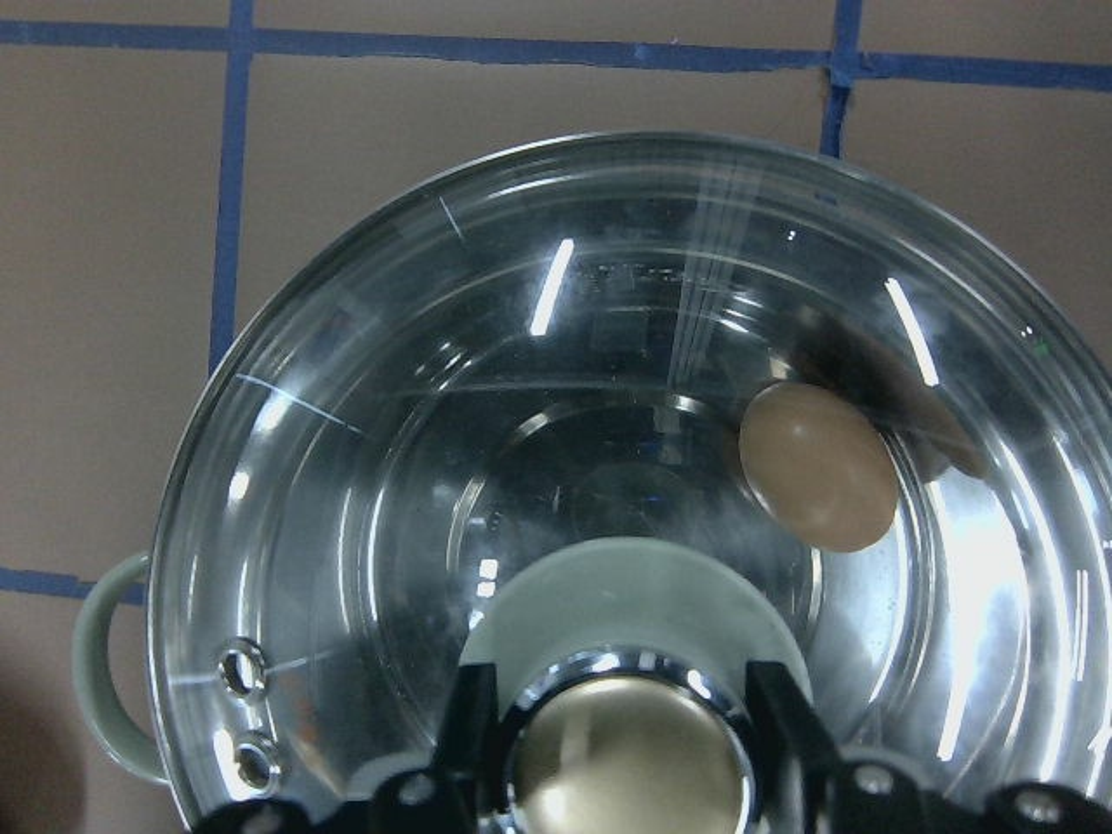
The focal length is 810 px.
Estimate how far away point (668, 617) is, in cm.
15.2
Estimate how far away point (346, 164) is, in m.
0.332
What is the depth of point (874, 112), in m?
0.311
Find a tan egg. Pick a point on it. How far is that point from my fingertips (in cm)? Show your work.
Where the fingertips would meet: pixel (619, 708), depth: about 16.0 cm
Tan egg: pixel (817, 461), depth: about 25.0 cm
Ahead = object depth - fingertip depth = 25.0 - 16.0 = 9.0 cm
Right of the fingertips: about 6.8 cm
Down from the fingertips: about -4.4 cm
Distance = sqrt(ahead^2 + right^2 + down^2) = sqrt(9.0^2 + 6.8^2 + (-4.4)^2) = 12.1 cm
